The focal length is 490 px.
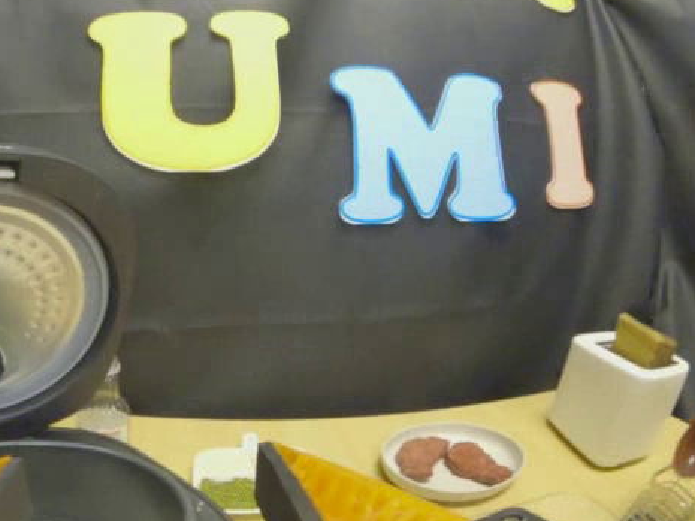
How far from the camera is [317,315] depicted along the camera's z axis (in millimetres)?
834

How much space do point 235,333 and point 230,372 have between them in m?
0.080

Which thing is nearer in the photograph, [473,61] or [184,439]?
[184,439]

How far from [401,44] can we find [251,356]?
0.718m

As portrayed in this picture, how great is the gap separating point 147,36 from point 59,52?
0.526 feet

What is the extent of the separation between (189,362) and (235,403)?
0.125 meters

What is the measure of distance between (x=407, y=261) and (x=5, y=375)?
0.705 metres

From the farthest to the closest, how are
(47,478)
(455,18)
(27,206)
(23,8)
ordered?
(455,18)
(23,8)
(47,478)
(27,206)

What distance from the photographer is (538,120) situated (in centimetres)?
98.2

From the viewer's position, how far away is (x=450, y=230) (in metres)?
0.914

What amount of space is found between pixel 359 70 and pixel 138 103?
409mm

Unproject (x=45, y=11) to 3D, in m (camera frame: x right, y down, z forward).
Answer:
(-0.487, -0.514, 0.610)

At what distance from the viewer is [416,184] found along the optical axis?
0.879m

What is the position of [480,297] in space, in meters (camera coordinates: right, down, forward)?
(0.279, 0.086, 0.954)

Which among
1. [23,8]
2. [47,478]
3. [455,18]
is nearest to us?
[47,478]

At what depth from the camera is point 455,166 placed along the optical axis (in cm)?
91.9

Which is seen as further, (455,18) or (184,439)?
(455,18)

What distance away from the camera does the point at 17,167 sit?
227mm

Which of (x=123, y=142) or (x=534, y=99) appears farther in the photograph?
(x=534, y=99)

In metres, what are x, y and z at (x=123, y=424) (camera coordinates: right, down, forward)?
(-0.254, 0.237, 0.508)

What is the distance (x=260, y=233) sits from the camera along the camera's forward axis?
785mm

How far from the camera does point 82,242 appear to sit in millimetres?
300

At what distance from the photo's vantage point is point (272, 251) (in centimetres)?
79.5
